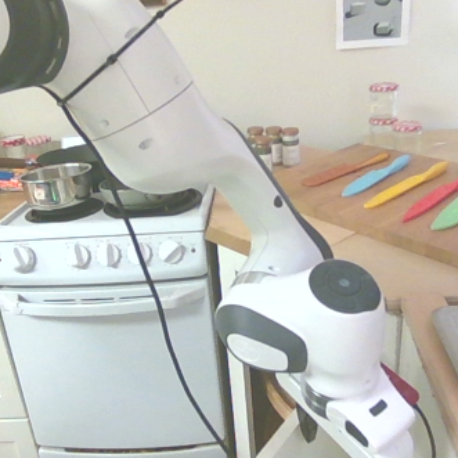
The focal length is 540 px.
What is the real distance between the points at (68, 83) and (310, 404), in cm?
42.3
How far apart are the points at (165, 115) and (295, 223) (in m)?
0.244
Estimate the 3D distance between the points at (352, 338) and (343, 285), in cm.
5.0
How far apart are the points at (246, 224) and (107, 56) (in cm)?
27.4
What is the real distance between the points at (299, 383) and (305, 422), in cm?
8.4
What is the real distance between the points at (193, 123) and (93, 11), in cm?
11.6
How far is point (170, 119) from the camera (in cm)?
44.8
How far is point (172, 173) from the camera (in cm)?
46.8
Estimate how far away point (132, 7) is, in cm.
43.4
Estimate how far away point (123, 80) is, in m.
0.431
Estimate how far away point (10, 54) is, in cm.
35.9
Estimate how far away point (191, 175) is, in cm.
47.8
